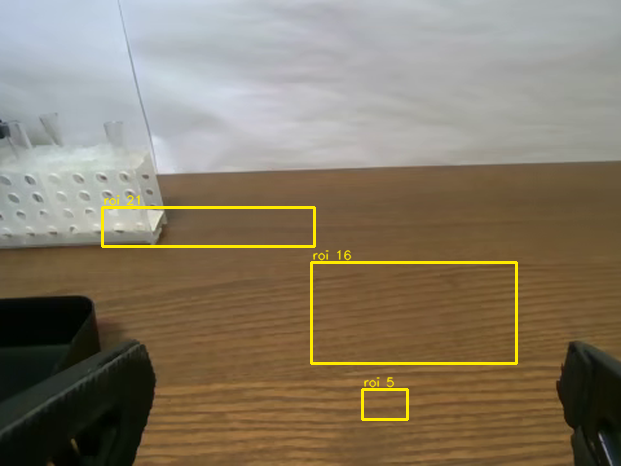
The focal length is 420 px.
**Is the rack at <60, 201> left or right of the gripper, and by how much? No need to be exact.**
Estimate: 13 in to the left.

